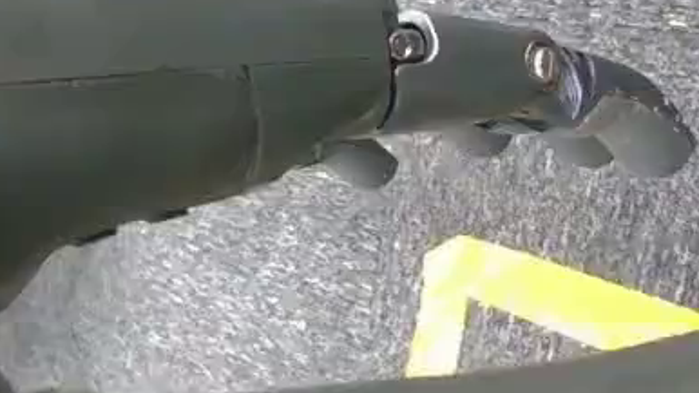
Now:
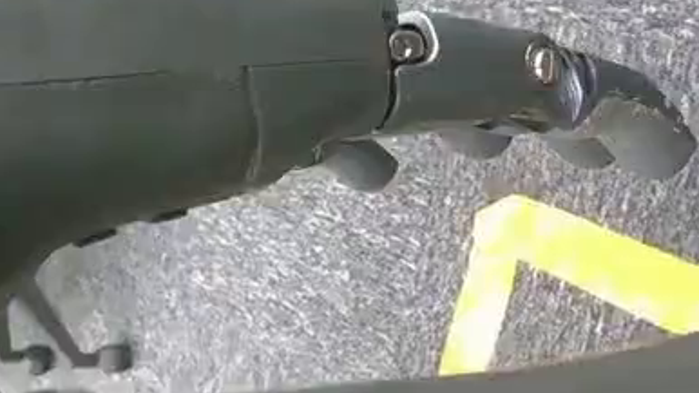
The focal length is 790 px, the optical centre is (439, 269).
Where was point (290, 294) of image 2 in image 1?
[248, 347]
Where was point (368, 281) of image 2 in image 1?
[324, 329]
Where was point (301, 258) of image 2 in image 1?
[256, 310]
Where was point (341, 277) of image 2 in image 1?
[297, 327]
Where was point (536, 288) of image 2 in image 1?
[488, 324]
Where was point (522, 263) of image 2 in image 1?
[472, 300]
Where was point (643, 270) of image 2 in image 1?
[587, 299]
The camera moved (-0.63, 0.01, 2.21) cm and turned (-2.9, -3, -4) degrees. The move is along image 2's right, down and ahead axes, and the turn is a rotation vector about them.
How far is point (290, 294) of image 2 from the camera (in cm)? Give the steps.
Same point in image 1: (248, 347)
Lens distortion: small
Without the rotation = (248, 347) rotated by (2.9, 3, 4) degrees = (288, 294)
Parallax in x = 288 - 290 = -2 px, too small to triangulate
Estimated depth ≈ 91.5 cm
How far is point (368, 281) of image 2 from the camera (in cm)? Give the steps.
Same point in image 1: (324, 329)
Lens distortion: small
Without the rotation = (324, 329) rotated by (2.9, 3, 4) degrees = (364, 282)
Parallax in x = 364 - 368 = -4 px, too small to triangulate
Estimated depth ≈ 84.1 cm
